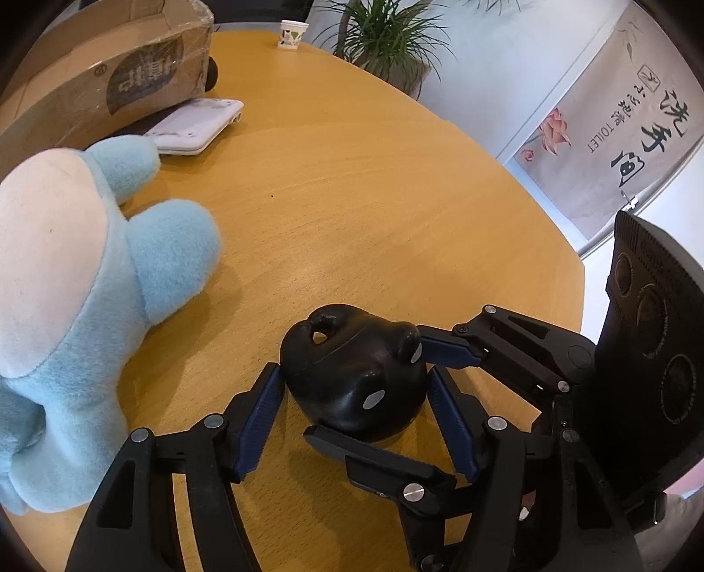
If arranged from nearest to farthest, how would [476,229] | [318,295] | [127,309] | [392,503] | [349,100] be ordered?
[127,309] → [392,503] → [318,295] → [476,229] → [349,100]

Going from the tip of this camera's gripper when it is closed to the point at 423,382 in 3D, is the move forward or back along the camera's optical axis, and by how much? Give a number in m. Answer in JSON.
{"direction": "back", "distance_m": 0.031}

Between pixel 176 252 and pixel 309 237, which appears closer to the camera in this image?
pixel 176 252

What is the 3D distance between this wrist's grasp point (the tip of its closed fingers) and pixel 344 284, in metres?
0.059

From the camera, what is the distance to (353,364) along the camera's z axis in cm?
8.9

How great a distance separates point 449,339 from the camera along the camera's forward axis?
0.423 ft

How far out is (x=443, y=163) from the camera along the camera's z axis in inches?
12.38

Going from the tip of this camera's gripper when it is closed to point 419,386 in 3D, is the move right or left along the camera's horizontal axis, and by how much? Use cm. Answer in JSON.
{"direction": "right", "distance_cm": 2.6}

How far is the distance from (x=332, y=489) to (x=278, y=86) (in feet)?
1.469

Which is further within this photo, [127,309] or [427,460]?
[427,460]

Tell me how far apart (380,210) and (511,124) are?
1671 millimetres

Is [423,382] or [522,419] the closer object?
[423,382]

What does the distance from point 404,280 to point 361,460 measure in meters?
0.131

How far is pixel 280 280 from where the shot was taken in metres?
0.157

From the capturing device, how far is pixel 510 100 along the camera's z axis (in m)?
1.092

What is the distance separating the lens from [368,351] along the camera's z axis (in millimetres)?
93

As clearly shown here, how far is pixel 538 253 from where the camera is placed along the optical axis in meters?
0.294

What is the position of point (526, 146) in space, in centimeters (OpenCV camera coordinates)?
(106.0, -92.0, 122.8)

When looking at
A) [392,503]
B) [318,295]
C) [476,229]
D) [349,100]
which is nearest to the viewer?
[392,503]

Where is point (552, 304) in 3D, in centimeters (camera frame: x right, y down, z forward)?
(23.1, 0.8, 25.3)

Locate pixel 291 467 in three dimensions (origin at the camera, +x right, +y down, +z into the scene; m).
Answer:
(-0.030, 0.083, 0.112)

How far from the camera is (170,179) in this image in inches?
6.39

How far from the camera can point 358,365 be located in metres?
0.088

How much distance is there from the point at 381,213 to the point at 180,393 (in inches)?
7.59

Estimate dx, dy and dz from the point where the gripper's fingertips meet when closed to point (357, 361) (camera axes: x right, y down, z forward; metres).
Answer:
(0.002, -0.013, -0.040)

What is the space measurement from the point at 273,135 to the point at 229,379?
22.4 centimetres

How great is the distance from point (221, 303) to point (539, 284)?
0.310 metres
